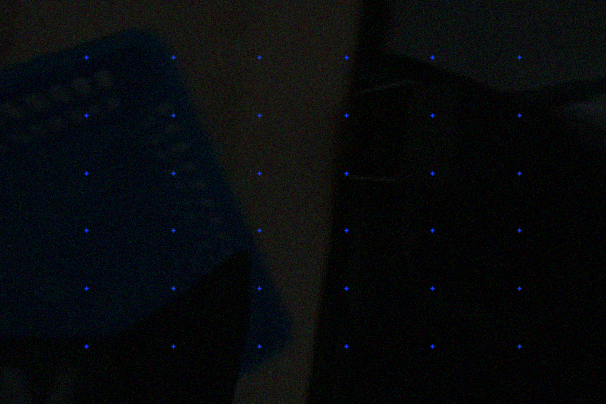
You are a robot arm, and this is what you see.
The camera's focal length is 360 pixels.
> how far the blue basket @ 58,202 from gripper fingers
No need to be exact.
Around 0.12 m to the blue basket @ 58,202.
